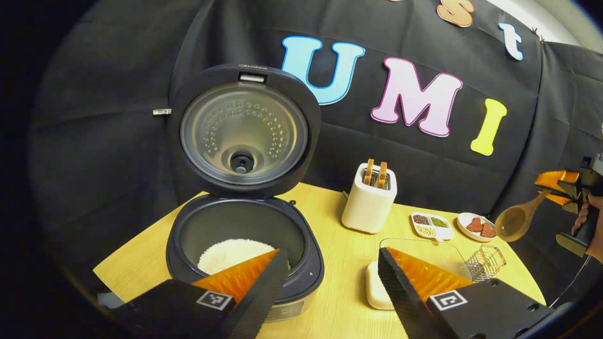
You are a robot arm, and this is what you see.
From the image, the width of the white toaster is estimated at 4.7 in.
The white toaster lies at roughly 20.4 in from the camera.
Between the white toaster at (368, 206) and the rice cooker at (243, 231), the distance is 12.5 in.
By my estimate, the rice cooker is 13.7 in from the camera.
